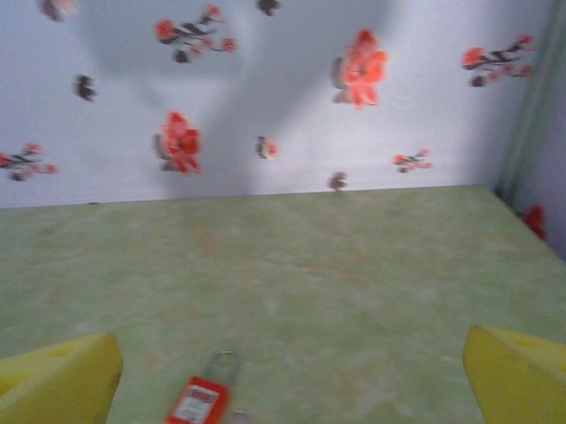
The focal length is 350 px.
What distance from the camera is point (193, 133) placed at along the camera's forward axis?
0.609 meters

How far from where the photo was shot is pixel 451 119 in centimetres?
58.9

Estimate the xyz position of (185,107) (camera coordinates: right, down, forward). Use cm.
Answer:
(-17.1, -18.0, 58.5)

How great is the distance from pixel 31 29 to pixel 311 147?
0.478 meters

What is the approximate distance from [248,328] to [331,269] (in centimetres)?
14.2

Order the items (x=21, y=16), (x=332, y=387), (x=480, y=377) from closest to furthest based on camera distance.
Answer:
(x=480, y=377), (x=332, y=387), (x=21, y=16)

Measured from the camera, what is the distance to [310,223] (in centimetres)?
57.7

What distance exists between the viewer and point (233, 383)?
344 millimetres

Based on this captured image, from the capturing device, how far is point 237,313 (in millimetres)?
422

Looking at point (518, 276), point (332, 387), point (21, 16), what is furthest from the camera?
point (21, 16)

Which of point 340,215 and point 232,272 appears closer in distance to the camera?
point 232,272

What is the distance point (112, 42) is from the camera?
533 millimetres

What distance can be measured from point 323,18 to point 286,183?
0.921 ft

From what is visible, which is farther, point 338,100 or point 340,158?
point 340,158

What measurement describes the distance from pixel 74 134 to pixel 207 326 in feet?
1.460

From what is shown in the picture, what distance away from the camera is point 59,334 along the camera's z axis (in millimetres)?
409

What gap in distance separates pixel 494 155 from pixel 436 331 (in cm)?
39.9

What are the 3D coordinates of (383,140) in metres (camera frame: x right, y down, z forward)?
(0.174, -0.129, 0.611)

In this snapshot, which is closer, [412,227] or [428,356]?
[428,356]

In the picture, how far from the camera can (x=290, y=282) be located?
1.516 ft

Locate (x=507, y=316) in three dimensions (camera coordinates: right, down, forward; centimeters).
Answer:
(25.5, 12.0, 39.2)

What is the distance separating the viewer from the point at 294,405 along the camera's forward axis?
1.057ft

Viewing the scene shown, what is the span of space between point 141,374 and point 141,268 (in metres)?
0.180
